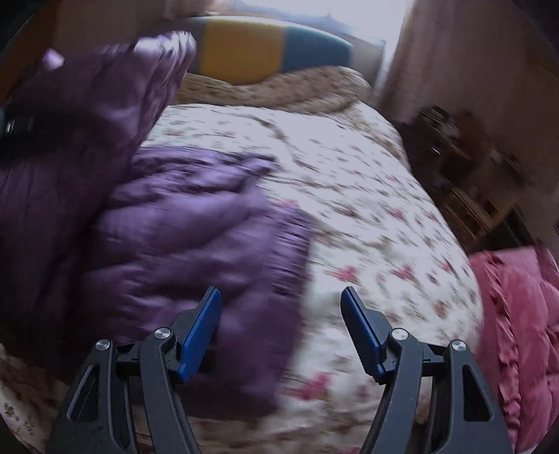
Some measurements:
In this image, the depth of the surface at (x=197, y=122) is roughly 16.8 in.
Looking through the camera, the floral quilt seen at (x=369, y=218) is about 12.3 in away.
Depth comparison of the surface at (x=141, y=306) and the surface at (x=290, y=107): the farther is the surface at (x=290, y=107).
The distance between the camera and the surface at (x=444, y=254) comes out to 11.5 in.
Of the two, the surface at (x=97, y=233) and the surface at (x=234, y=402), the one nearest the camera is the surface at (x=234, y=402).
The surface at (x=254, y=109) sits 27.7 in from the camera.
